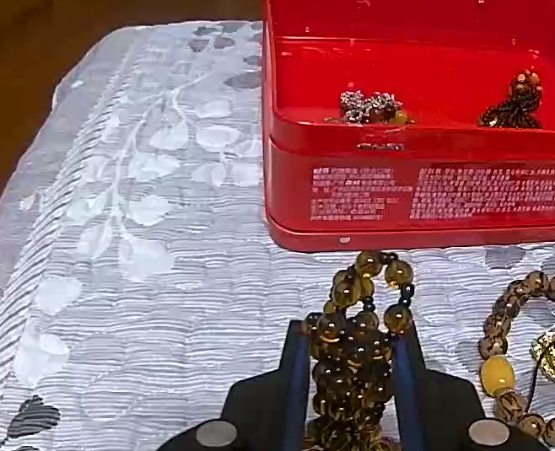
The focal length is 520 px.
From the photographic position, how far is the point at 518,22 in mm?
375

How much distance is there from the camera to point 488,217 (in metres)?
0.22

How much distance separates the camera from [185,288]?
0.22 metres

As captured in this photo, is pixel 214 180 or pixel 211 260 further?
pixel 214 180

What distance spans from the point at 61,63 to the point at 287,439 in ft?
4.86

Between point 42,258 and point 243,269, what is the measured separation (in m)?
0.10

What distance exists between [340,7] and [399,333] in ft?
1.04

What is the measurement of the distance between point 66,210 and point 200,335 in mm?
102

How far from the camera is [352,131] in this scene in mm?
188

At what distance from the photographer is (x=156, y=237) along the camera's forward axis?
238 millimetres

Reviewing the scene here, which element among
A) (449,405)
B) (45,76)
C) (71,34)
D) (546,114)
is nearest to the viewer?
(449,405)

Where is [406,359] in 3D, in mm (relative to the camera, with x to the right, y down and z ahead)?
(25, 27, 100)

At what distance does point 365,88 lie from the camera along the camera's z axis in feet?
1.10

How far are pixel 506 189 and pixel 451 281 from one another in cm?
4.8

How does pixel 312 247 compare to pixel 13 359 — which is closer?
pixel 13 359

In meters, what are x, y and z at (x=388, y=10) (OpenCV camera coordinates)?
(0.083, -0.166, 0.370)

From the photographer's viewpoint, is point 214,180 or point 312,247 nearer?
point 312,247

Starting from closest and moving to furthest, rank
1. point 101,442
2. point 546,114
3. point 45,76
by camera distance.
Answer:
point 101,442 → point 546,114 → point 45,76

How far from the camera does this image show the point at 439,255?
0.762 feet

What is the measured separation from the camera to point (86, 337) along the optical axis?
0.20m

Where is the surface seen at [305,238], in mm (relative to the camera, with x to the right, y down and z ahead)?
(12, 6, 226)

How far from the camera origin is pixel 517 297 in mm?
205

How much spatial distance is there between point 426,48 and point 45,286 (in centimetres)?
32.9
